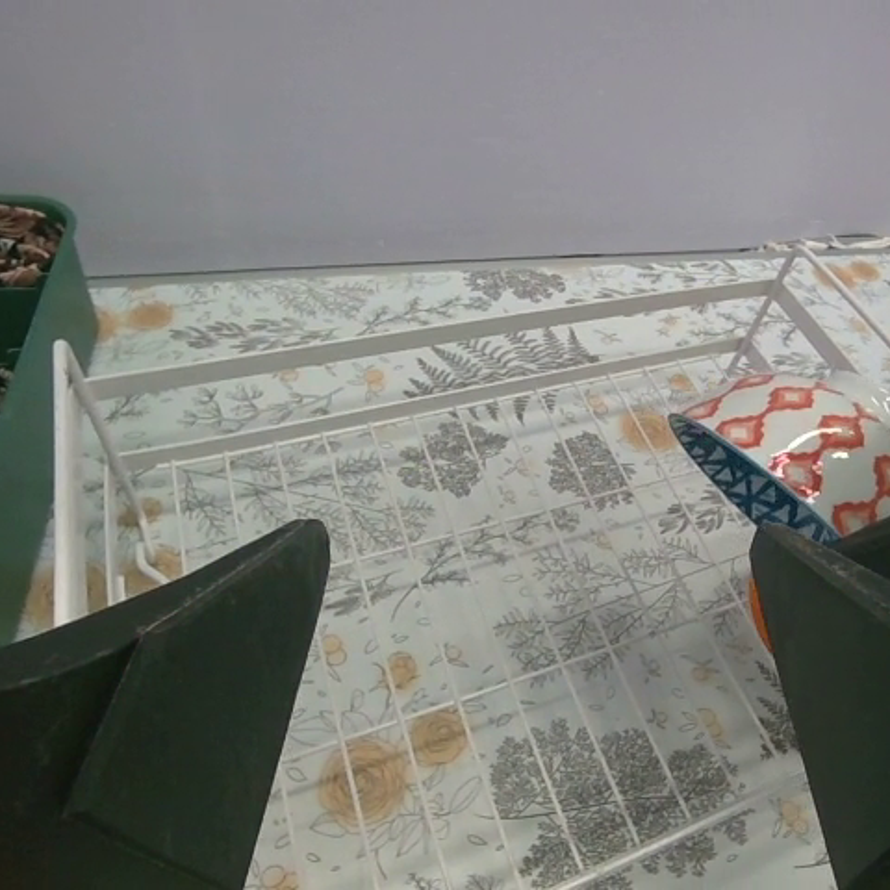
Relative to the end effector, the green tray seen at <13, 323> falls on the left.
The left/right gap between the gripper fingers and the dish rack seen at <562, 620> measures 1.0 centimeters to the right.
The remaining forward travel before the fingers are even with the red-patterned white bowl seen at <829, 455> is 6.4 centimeters.
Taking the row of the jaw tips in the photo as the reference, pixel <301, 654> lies below it.
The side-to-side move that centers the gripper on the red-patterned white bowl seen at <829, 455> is 9.0 centimeters to the right.
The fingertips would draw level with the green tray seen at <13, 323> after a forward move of 23.4 centimeters.
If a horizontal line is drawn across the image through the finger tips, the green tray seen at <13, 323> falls above it.
